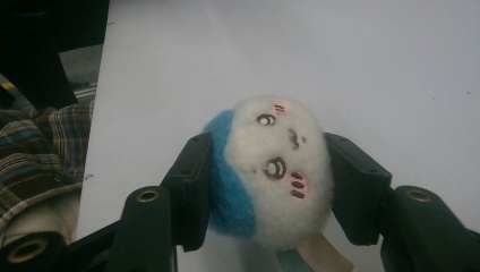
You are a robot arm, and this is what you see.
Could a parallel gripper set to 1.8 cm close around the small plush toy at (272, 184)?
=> No
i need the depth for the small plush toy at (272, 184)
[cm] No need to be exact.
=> The small plush toy at (272, 184) sits about 8 cm away.
